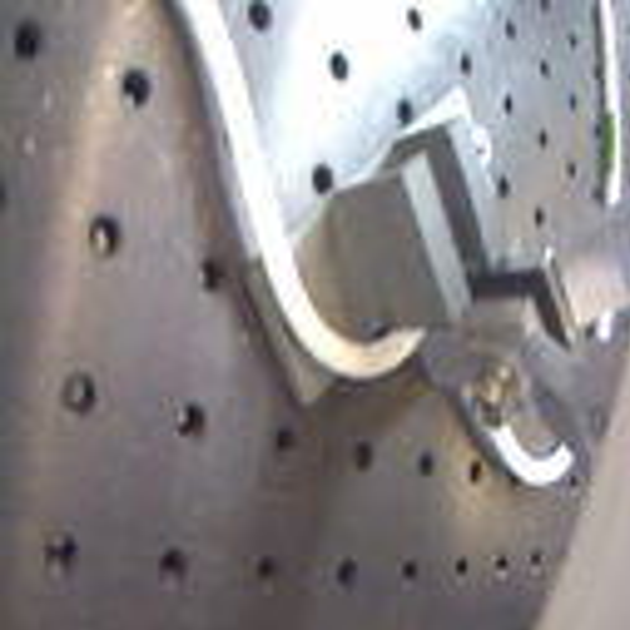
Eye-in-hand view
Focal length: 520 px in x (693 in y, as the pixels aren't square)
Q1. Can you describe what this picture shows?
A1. A slightly blurry close-up shows grey blocky parts and a curved white cable against a metal board full of holes.

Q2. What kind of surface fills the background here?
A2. It is a grey metal surface with rows of evenly spaced round holes.

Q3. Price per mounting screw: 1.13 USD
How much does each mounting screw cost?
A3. 1.13 USD

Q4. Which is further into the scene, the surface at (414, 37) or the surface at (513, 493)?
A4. The surface at (513, 493)

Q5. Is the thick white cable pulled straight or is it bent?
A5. The white cable is bent into a curve near its lower end.

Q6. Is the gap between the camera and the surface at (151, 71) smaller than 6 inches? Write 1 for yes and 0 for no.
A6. 1

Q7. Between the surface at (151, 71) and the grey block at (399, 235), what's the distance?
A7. 2.4 inches

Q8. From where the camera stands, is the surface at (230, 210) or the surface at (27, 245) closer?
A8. The surface at (27, 245)

